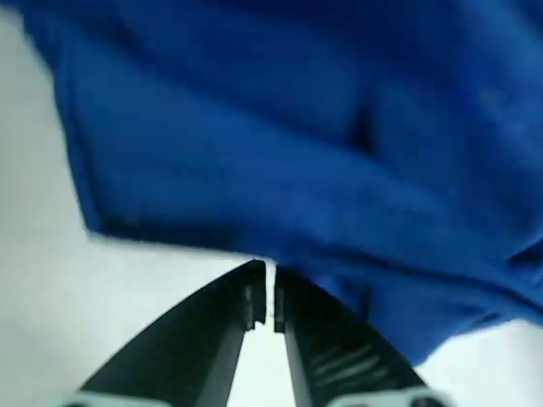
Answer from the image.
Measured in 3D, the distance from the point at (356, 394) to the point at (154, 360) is 41 mm.
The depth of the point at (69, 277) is 149 mm.
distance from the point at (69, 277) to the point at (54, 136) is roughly 49 mm
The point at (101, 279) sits 148 mm from the camera.
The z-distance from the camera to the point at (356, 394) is 80 mm.
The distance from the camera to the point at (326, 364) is 88 mm.
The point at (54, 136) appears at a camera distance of 129 mm.
